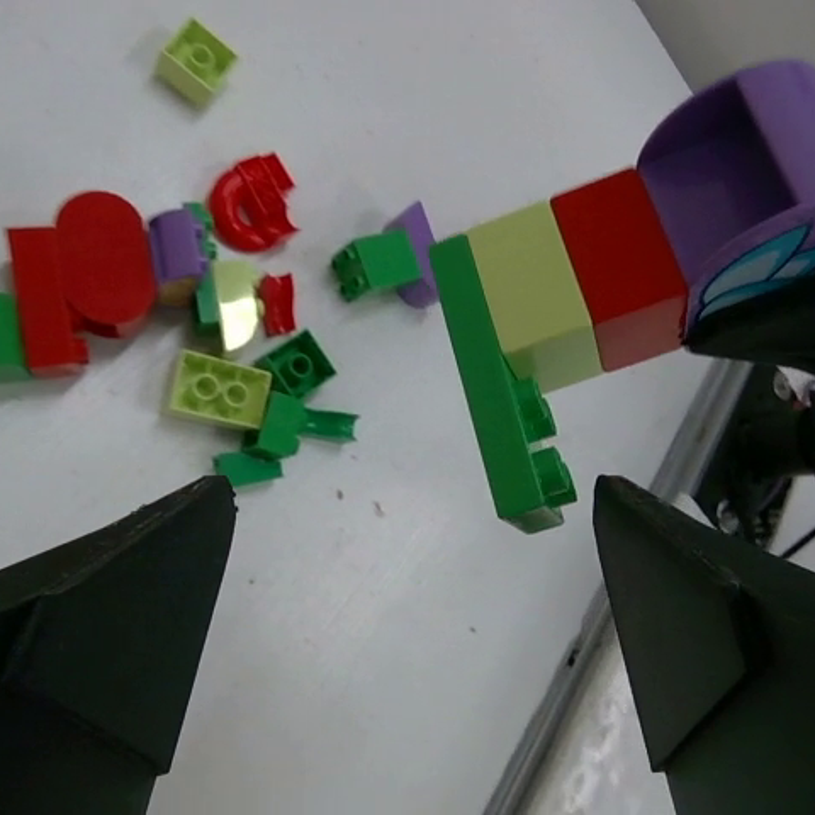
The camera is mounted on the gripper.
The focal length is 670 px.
1. From the camera's spot, on which side of the lime-green plastic brick at column 216, row 391 should I tell someone to look for the red plastic brick at column 627, row 272, left or right?
right
2. Would a person facing the camera see the lime brick at column 522, row 258 to the right of the lime-green plastic brick at column 216, row 391?
no
3. Which direction in the camera image, left or right, would you advise sending the gripper so it ends up farther from the red plastic brick at column 627, row 272?
left
